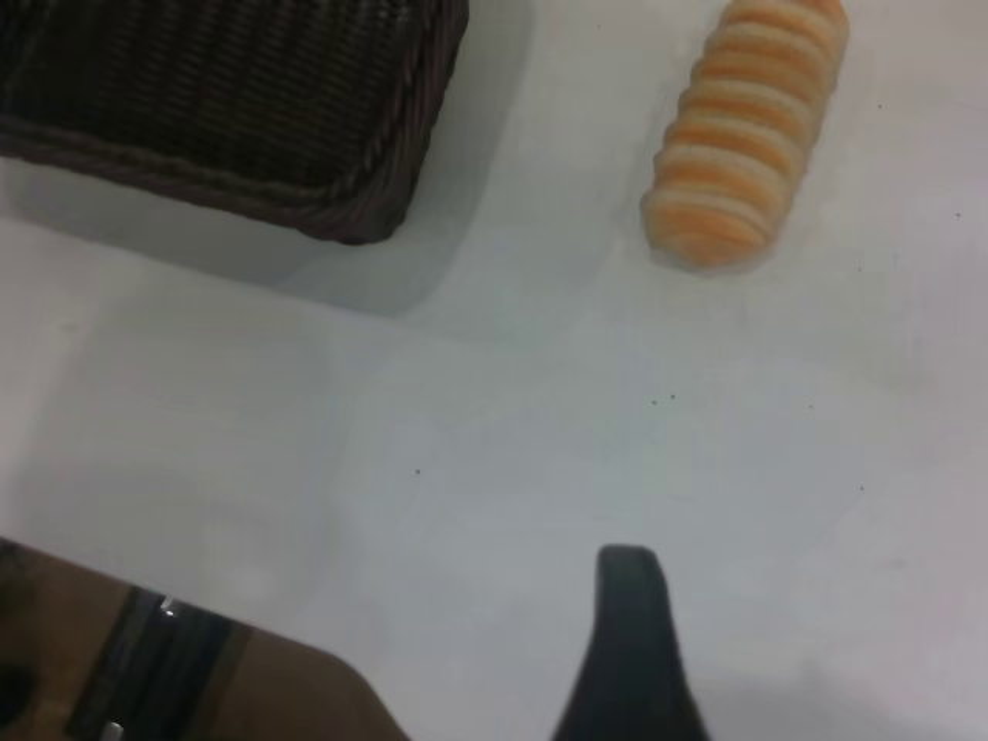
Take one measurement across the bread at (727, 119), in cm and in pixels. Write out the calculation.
Physical span ≈ 6.3 cm
Endpoints: (680, 100), (811, 153)
Span in pixels = √((811 − 680)² + (153 − 100)²) = 141 px
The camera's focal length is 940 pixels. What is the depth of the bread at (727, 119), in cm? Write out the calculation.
Distance = focal length × physical span / span in pixels = 940 × 6.3 / 141 = 42.0 cm
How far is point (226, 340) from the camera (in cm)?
45.7
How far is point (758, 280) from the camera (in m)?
0.434
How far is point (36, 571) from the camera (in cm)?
43.4
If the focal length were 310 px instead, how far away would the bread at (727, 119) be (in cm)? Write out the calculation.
Distance = focal length × physical span / span in pixels = 310 × 6.3 / 141 = 13.9 cm
